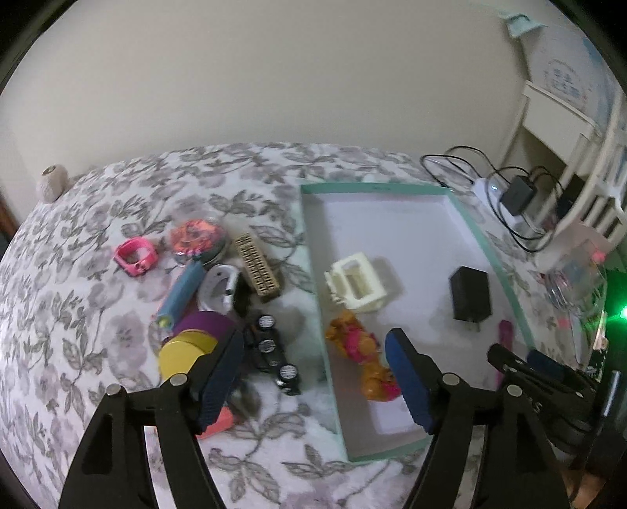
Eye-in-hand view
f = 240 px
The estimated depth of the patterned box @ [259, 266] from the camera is 0.23 m.
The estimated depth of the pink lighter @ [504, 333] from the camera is 0.20 m.
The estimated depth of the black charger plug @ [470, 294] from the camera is 0.20 m.
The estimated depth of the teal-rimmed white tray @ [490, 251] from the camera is 0.24 m.
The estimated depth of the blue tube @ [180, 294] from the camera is 0.19 m.
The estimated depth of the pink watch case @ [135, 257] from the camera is 0.24 m.
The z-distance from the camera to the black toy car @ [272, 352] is 0.17 m.
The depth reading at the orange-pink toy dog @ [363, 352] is 0.15 m.
